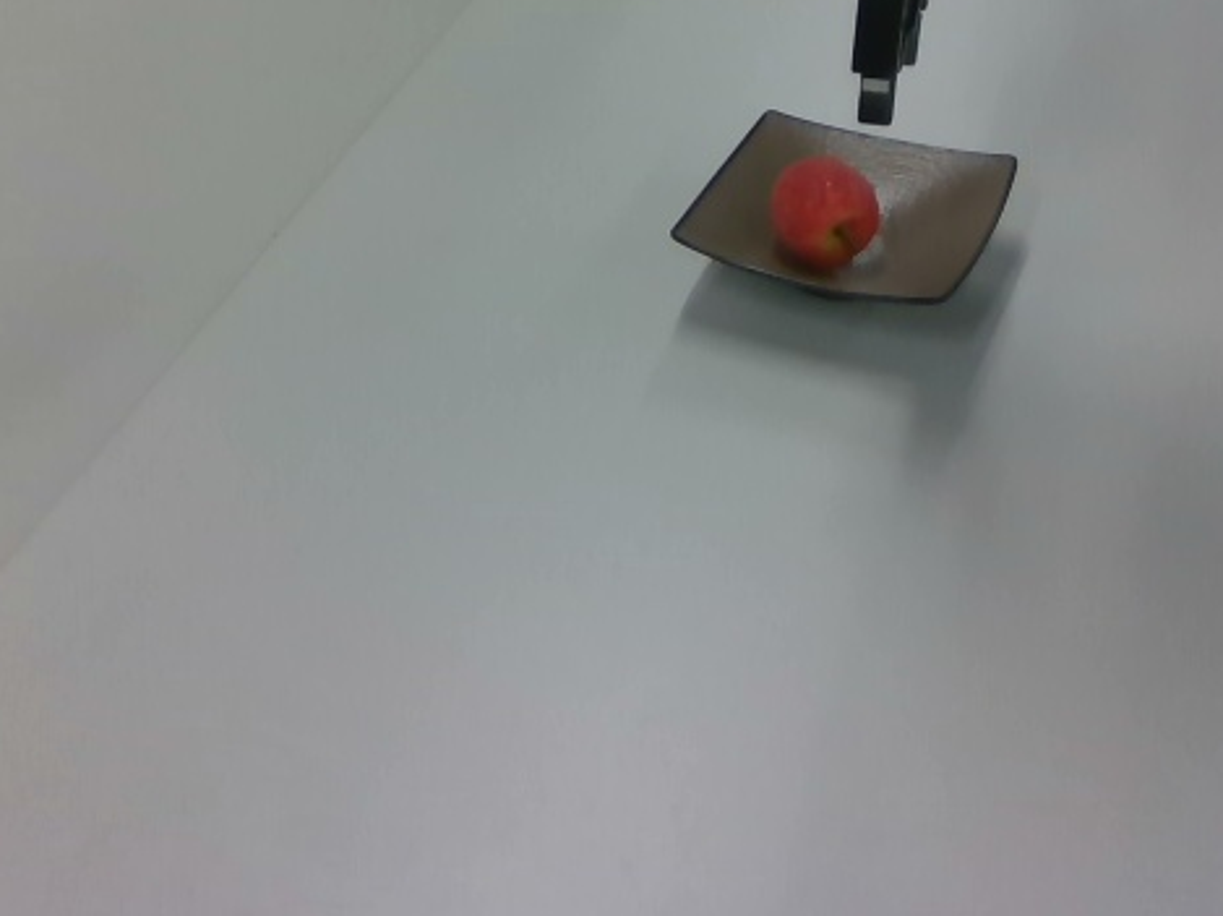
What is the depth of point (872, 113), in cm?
101.0
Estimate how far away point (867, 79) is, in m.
1.00
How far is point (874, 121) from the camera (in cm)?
101.2
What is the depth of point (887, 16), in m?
0.96
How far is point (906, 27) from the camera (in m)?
0.99
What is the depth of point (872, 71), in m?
0.97
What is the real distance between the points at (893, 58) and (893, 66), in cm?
0.5
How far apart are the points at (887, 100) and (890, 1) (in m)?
0.08
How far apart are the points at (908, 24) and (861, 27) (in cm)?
4.1
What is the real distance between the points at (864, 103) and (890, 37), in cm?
5.7
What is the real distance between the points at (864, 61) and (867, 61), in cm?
0.2
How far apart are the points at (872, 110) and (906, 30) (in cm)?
5.5
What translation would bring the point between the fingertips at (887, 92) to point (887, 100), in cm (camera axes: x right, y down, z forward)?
-1.3, 1.1, -5.1
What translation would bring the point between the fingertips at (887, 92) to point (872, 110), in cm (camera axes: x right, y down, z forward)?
-2.2, 1.8, -4.8
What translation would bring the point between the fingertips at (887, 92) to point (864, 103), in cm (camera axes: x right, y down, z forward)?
-2.8, 1.3, -5.1
